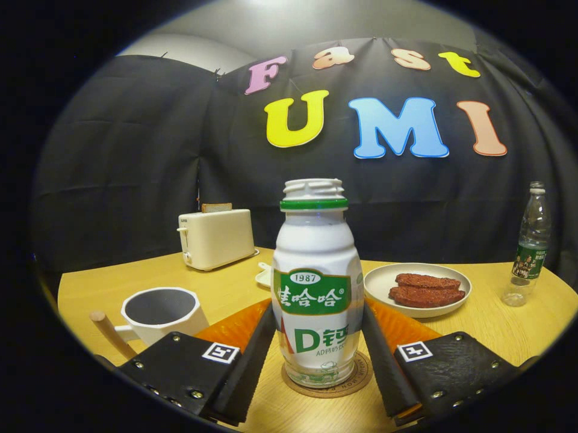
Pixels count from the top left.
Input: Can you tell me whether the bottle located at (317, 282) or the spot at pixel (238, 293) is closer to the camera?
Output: bottle located at (317, 282)
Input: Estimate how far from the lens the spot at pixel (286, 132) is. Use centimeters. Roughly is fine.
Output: 84
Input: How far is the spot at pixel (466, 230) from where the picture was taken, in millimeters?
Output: 469
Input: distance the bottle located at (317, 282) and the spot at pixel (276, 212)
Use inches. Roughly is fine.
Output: 32
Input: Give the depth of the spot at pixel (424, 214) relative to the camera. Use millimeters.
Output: 553
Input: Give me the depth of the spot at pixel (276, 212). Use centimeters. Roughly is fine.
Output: 89
